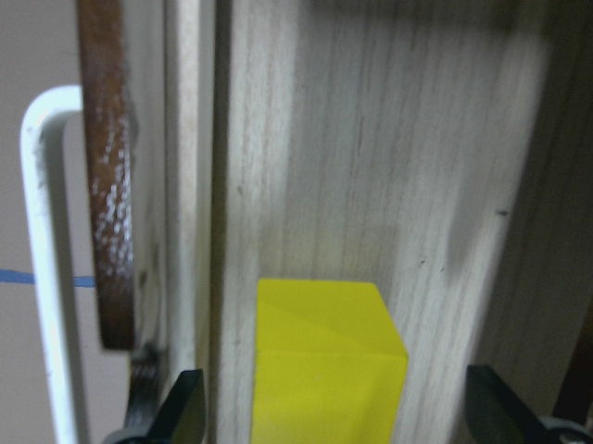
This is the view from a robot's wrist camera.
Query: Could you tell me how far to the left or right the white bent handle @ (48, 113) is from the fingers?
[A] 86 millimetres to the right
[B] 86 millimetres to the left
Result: B
